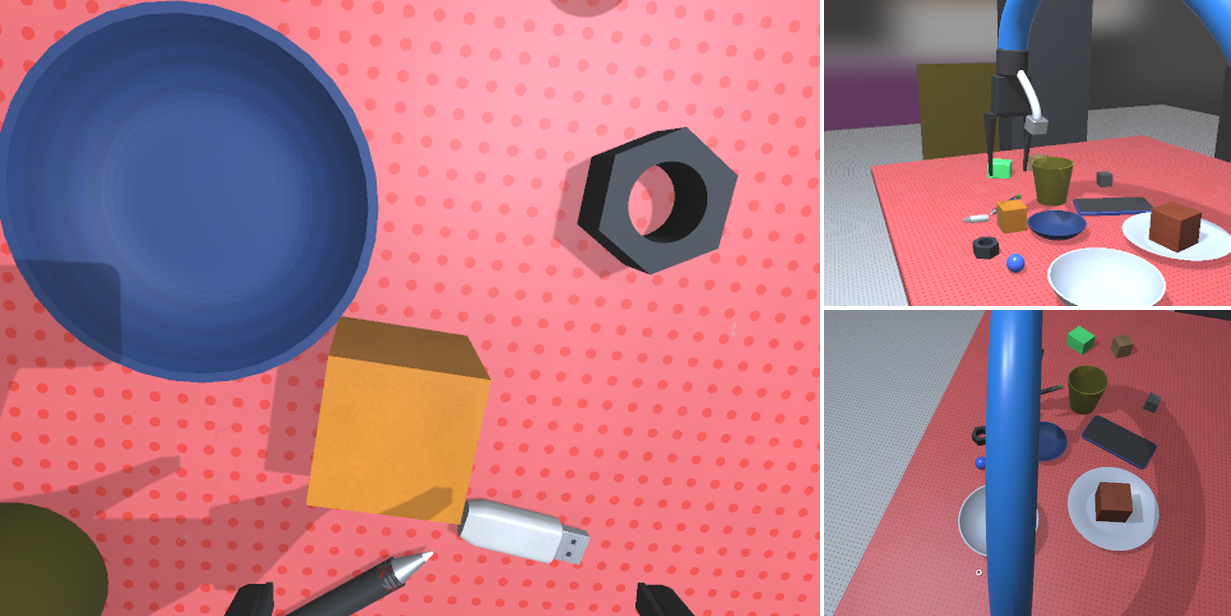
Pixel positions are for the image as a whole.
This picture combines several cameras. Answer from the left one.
How far must the arm move sideways so the gripper is aligned with the nut?
A. right by 8.3 centimetres
B. left by 8.3 centimetres
Answer: A
What's the left-right separation from the fingertips to the bowl?
A. right by 7.7 centimetres
B. left by 7.7 centimetres
Answer: B
Q: lateral offset of the cube from the end effector's fingertips. I need it in cm.
Answer: left by 1.0 centimetres
